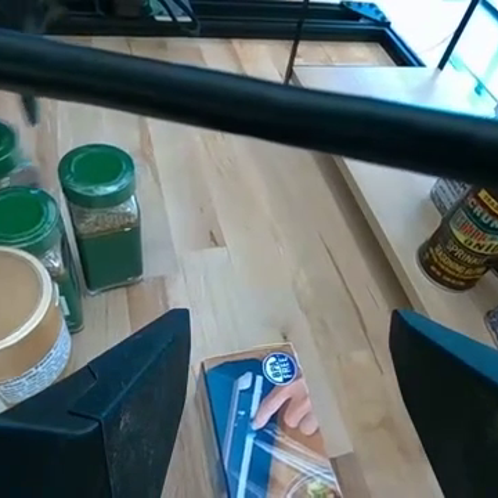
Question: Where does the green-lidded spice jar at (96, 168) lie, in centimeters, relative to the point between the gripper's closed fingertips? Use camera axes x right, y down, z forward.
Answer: -10.2, -6.8, 15.4

